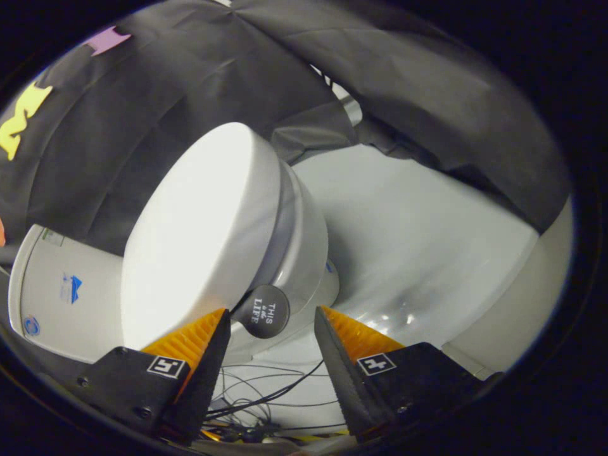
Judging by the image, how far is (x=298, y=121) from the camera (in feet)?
2.49

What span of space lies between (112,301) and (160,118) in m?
0.72

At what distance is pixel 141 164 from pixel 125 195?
0.571 feet

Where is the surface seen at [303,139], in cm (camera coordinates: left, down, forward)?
(-0.8, -44.1, 81.5)

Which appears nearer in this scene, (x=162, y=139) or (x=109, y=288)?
(x=109, y=288)

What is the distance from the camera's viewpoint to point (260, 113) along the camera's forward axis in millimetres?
689

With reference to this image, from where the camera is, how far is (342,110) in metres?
0.72

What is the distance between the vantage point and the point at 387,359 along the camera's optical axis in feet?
0.22

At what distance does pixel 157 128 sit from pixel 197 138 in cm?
18.2

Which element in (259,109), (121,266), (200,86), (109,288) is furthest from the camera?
(259,109)

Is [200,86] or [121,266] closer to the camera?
[121,266]

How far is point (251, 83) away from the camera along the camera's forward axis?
1.828ft

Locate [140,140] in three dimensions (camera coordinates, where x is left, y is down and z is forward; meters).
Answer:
(0.596, -0.390, 0.512)

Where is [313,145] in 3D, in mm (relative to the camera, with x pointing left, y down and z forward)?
(-54, -411, 830)

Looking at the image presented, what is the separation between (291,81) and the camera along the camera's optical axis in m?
0.58

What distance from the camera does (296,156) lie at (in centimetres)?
86.1

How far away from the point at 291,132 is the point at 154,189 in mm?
656

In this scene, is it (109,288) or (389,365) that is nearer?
(389,365)

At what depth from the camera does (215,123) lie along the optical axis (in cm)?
64.6

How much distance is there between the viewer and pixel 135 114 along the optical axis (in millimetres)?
425

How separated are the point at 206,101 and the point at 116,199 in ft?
1.95

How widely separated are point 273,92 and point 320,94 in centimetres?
18.9

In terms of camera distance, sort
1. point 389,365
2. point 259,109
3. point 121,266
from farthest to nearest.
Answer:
point 259,109 → point 121,266 → point 389,365
